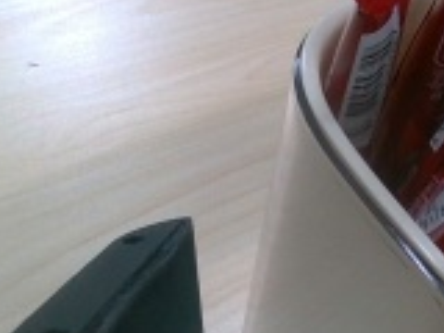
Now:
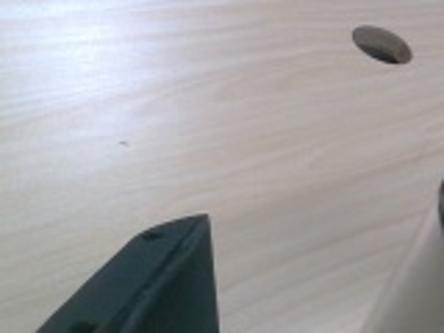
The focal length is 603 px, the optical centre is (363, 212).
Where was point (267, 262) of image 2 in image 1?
[197, 180]
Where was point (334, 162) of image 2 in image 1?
[274, 72]
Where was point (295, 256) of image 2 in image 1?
[229, 173]
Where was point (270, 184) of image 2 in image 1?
[201, 99]
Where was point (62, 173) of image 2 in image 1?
out of view
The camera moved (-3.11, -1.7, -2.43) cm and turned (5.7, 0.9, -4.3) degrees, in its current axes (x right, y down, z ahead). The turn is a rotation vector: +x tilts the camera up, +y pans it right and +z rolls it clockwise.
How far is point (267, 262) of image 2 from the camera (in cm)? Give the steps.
In image 1: (197, 180)
Lens distortion: small
Without the rotation = (197, 180) rotated by (-5.7, -0.9, 4.3) degrees = (188, 227)
Disparity in x = 188 - 267 = -79 px
Pixels from centre = 188 - 363 = -175 px
Depth = (focal length × move right - pixels from centre × move ahead) / disparity = (603 × (-3.11) - (-175) × (-2.43)) / (-79) = (-1875.33 - 425.25) / (-79) = -2300.58 / (-79) = 29.1 cm
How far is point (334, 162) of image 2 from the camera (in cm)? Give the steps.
In image 1: (274, 72)
Lens distortion: small
Without the rotation = (274, 72) rotated by (-5.7, -0.9, 4.3) degrees = (274, 127)
Disparity in x = 274 - 334 = -60 px
Pixels from centre = 274 - 363 = -89 px
Depth = (focal length × move right - pixels from centre × move ahead) / disparity = (603 × (-3.11) - (-89) × (-2.43)) / (-60) = (-1875.33 - 216.27) / (-60) = -2091.6 / (-60) = 34.9 cm
